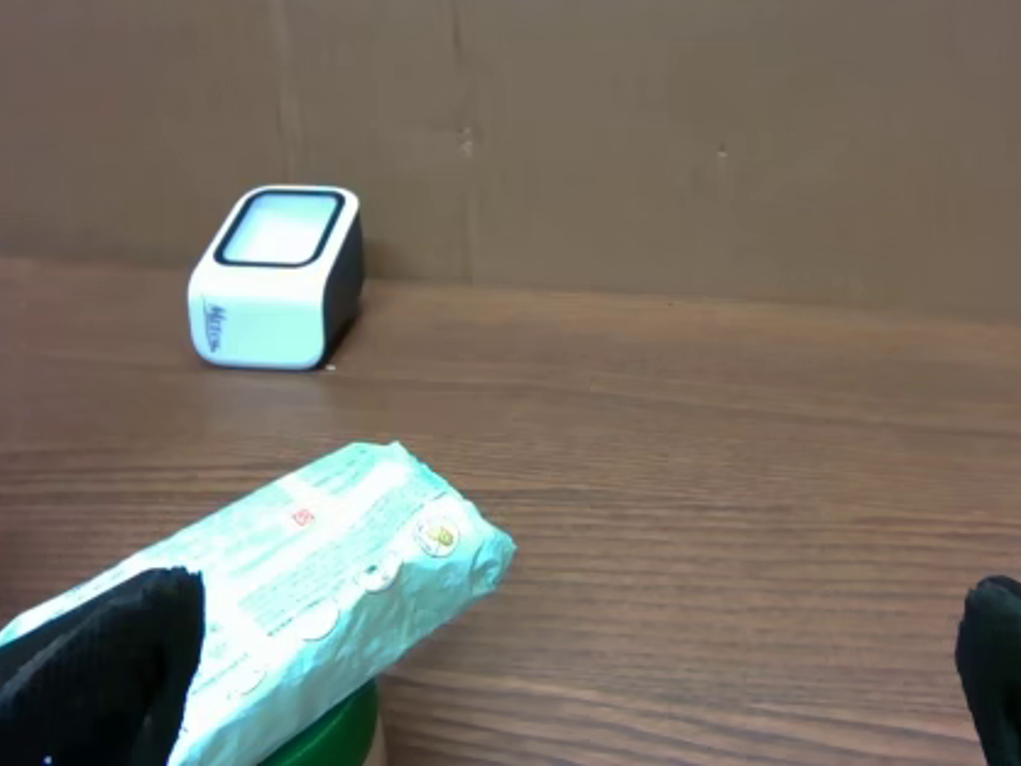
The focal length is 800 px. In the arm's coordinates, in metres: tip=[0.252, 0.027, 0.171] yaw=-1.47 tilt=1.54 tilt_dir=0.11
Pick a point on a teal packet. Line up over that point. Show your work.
Teal packet: pixel (353, 554)
Where the gripper would land: below the picture
Error right in the picture: about -0.059 m
Error up in the picture: about 0.086 m
Picture right, in the arm's axes = (cos(yaw), sin(yaw)) = (cos(-1.47), sin(-1.47)) = (0.101, -0.995)
Picture up, in the arm's axes = (-sin(yaw), cos(yaw)) = (0.995, 0.101)
Move = error right * picture right + error up * picture up = -0.059 * (0.101, -0.995) + 0.086 * (0.995, 0.101) = (0.080, 0.067) m
Goal = tip + move = (0.252, 0.027) + (0.080, 0.067) = (0.332, 0.094) m
Distance to move = sqrt(0.080^2 + 0.067^2) = 0.104 m
Lined up already (within 0.02 m)? 0.104 >= 0.02, so no
